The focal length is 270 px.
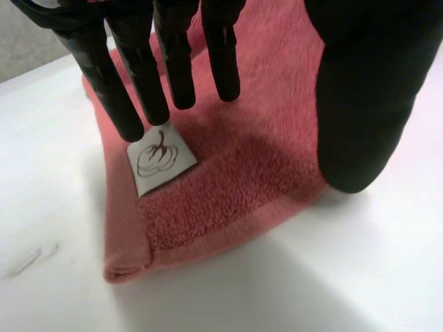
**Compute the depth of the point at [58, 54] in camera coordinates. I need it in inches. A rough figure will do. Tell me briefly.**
Estimated at 22 in.

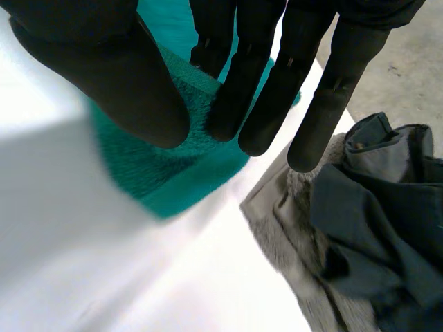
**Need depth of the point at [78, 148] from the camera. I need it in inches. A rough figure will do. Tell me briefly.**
About 6 in from the camera.

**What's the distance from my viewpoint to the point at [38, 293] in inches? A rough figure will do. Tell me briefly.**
Roughly 5 in from the viewpoint.

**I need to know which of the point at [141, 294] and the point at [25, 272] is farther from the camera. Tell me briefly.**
The point at [141, 294].

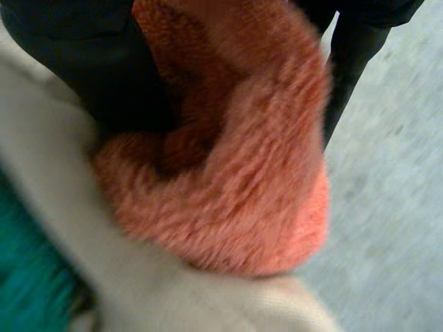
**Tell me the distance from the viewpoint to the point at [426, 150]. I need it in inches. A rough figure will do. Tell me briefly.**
Maybe 18 in.

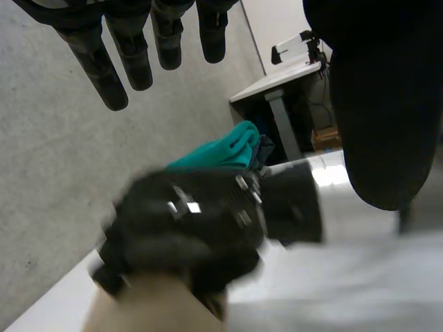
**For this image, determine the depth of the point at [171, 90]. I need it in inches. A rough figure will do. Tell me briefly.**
About 48 in.

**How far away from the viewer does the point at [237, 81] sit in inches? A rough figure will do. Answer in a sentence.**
The point at [237, 81] sits about 78 in away.

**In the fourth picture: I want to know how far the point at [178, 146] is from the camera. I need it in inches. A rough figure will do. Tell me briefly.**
47 in or so.

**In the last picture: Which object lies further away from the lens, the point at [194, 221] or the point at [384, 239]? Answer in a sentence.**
The point at [384, 239] is further.

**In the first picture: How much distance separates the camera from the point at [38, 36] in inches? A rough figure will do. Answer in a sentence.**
It's roughly 21 in from the lens.

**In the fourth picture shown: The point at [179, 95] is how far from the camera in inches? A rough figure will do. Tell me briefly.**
Somewhere near 50 in.

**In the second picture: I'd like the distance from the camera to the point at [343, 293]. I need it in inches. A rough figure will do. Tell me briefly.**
Roughly 9 in from the viewpoint.

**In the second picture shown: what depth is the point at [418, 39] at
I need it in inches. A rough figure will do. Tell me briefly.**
19 in.

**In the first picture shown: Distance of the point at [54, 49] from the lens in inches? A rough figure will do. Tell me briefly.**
Depth: 22 in.

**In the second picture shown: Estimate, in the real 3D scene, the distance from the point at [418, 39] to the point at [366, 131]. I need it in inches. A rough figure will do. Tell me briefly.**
Straight line: 13 in.

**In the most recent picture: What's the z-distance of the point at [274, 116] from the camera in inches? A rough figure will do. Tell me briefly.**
Depth: 68 in.

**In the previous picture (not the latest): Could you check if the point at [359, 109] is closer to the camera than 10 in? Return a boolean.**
false

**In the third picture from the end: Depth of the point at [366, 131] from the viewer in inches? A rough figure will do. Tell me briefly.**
11 in from the camera.

